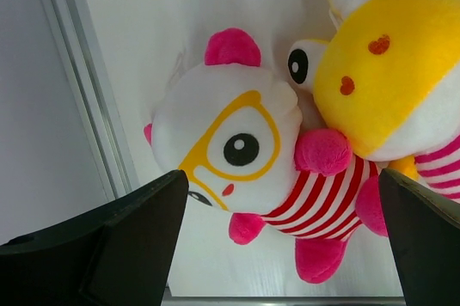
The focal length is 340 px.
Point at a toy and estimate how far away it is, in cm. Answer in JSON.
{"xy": [224, 126], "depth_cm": 20.0}
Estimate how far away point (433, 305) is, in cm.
9.5
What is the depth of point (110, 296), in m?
0.086
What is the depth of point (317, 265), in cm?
25.2
